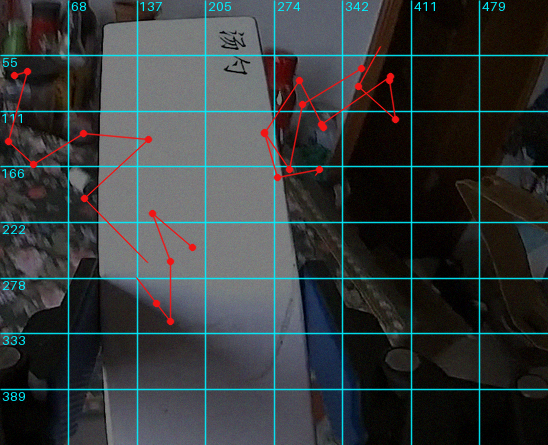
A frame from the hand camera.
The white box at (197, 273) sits 110 millimetres from the camera.
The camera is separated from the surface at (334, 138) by 1251 millimetres.
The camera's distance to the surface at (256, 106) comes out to 126 millimetres.
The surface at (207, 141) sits 121 millimetres from the camera.
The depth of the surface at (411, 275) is 1146 millimetres.
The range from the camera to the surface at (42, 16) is 718 millimetres.
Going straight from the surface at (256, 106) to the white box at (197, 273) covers 50 millimetres.
